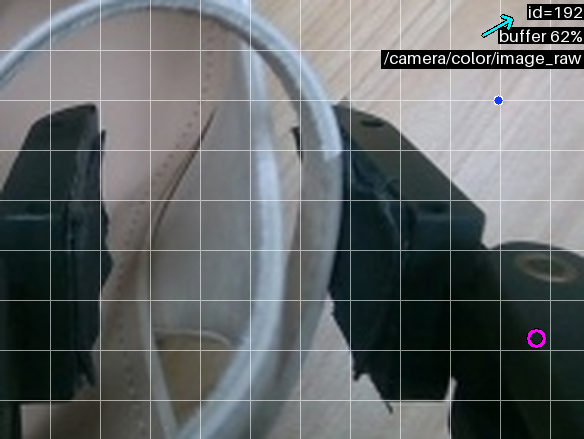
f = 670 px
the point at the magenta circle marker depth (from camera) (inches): 3
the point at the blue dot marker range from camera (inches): 6
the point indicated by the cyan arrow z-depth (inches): 6
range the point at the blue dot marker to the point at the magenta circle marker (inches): 4
